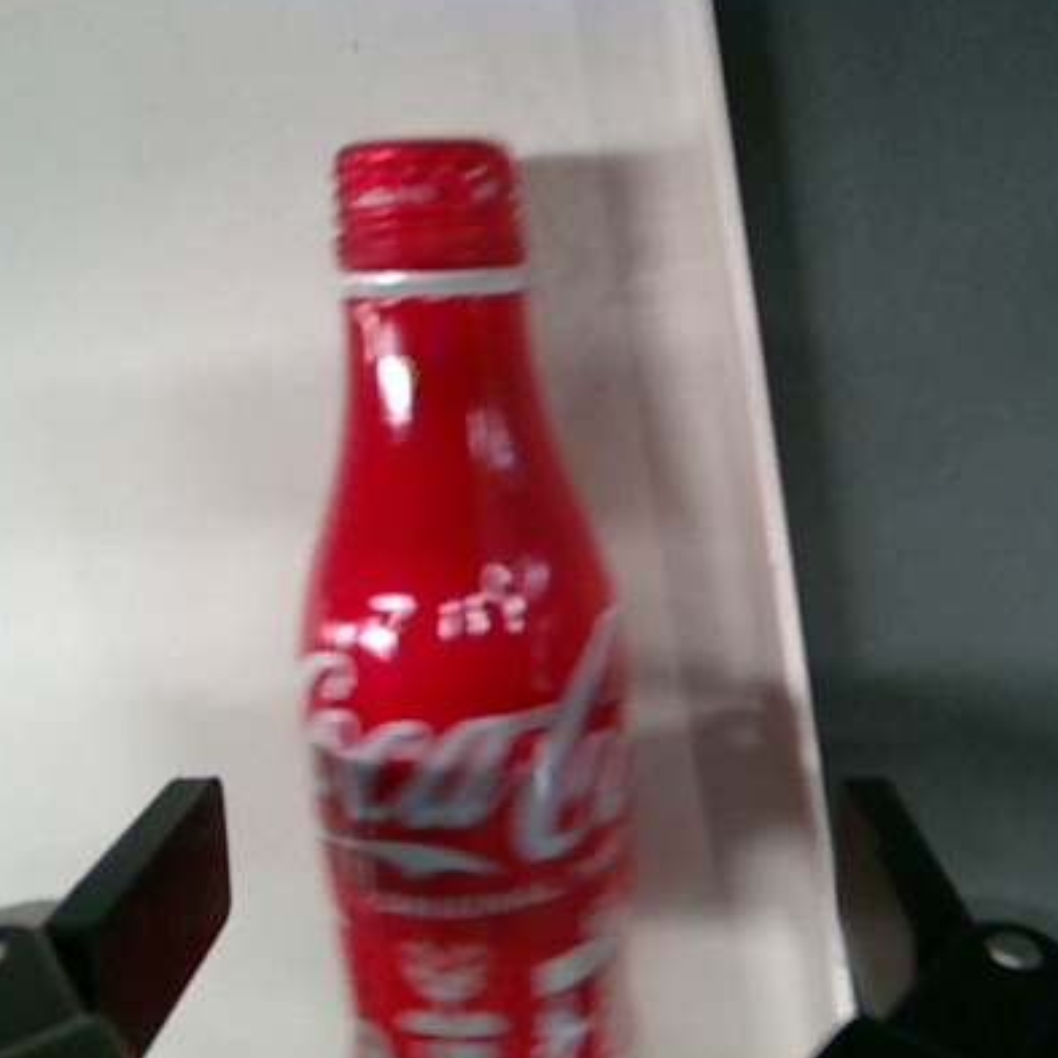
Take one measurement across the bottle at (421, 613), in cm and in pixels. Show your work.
True span ~ 4.4 cm
Endpoints: (308, 613), (612, 613)
Apparent span = 612 - 308 = 304 px
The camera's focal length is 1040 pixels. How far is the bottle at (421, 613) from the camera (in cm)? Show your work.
Depth = focal length * true span / apparent span = 1040 * 4.4 / 304 = 15.1 cm
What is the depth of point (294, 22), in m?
0.180
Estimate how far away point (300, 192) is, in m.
0.185
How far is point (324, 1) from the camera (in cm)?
17.8
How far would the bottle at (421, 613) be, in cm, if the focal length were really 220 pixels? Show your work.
Depth = focal length * true span / apparent span = 220 * 4.4 / 304 = 3.2 cm
